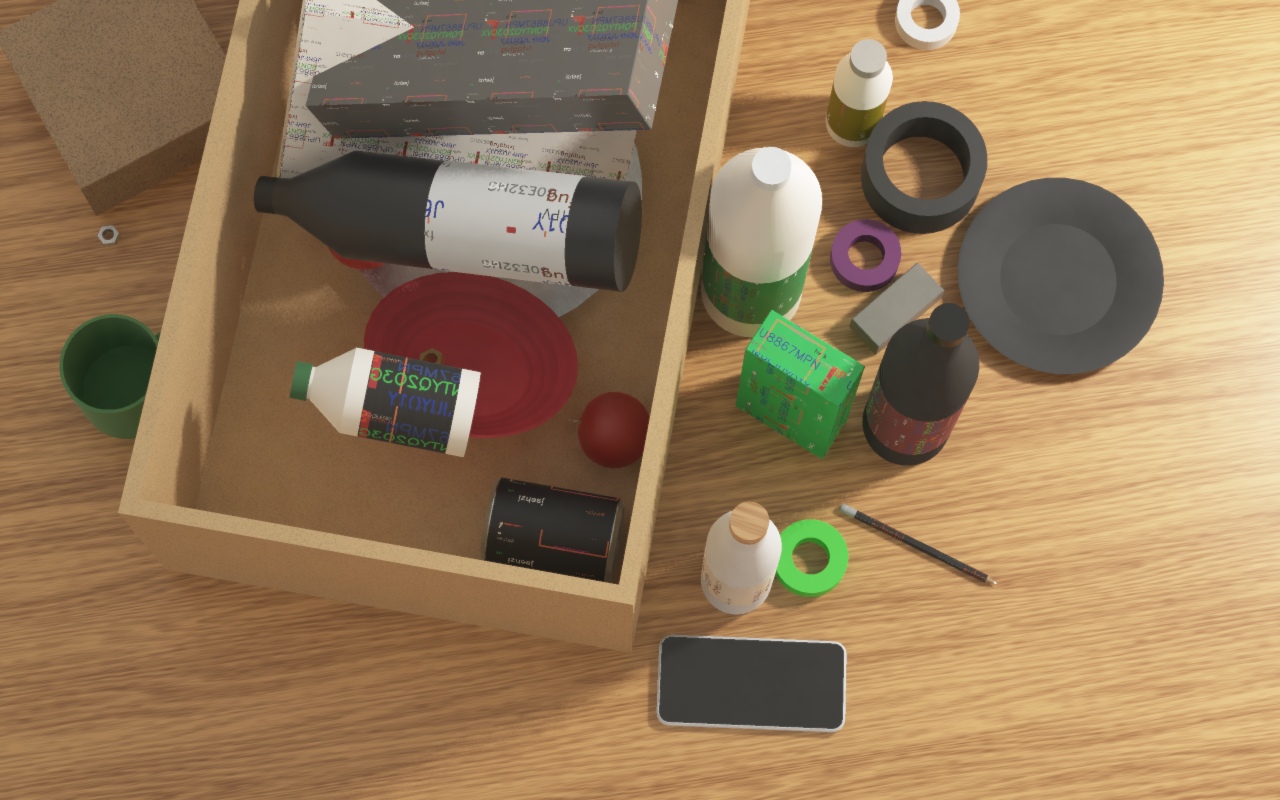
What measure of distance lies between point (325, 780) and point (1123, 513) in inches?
27.97

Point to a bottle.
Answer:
[392, 399]

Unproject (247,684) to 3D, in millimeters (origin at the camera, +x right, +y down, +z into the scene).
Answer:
(-328, 238, 2184)

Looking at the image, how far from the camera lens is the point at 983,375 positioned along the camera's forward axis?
7.411 feet

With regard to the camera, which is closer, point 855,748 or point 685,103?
point 855,748

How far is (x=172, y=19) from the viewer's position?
7.422ft

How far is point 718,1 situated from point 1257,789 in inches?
32.48

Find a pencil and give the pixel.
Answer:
(915,543)

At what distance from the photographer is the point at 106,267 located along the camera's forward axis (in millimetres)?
2277

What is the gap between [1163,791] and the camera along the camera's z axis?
85.32 inches

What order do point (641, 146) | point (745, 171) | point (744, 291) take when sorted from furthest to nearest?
point (641, 146)
point (744, 291)
point (745, 171)

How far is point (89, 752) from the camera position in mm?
2168

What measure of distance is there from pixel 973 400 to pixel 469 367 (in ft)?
1.428

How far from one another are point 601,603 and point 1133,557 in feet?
1.640

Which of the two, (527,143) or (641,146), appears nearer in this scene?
(527,143)

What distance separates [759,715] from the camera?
2.172 m

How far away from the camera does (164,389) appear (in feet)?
6.632

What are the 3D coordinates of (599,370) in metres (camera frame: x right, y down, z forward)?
(-0.035, -0.025, 2.254)

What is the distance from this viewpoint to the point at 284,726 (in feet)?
7.135
